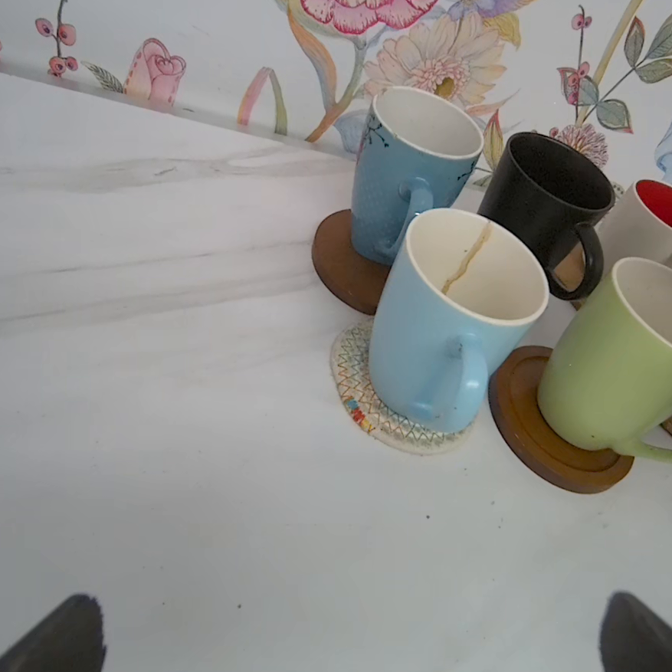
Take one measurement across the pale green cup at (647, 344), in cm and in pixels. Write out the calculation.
True span ≈ 11.4 cm
Edge pixels: (618, 452), (668, 268)
Span in pixels = √((668 - 618)² + (452 - 268)²) = 191 px
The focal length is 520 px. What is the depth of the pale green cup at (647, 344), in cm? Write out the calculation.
Depth = focal length · true span / span in pixels = 520 · 11.4 / 191 = 31.0 cm
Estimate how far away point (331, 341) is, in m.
0.36
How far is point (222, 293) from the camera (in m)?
0.36
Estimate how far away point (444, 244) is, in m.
0.31
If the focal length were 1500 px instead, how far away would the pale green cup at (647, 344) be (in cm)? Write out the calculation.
Depth = focal length · true span / span in pixels = 1500 · 11.4 / 191 = 89.5 cm
